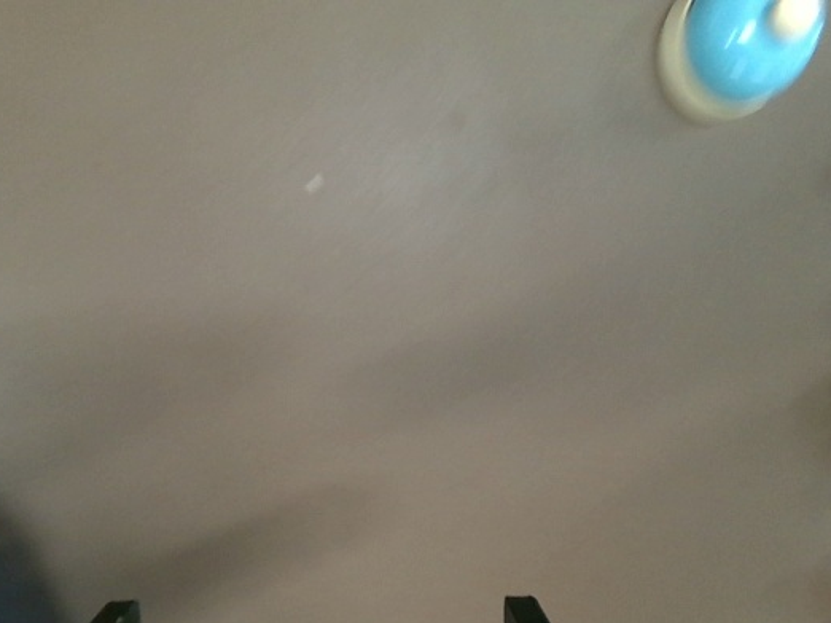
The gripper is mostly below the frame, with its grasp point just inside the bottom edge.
Please give the three-axis offset from the jaws to the blue bell.
1. left 17.2 cm, down 19.0 cm, forward 12.3 cm
2. left 17.2 cm, up 19.0 cm, forward 12.3 cm
3. right 17.2 cm, down 19.0 cm, forward 12.3 cm
4. right 17.2 cm, up 19.0 cm, forward 12.3 cm

4

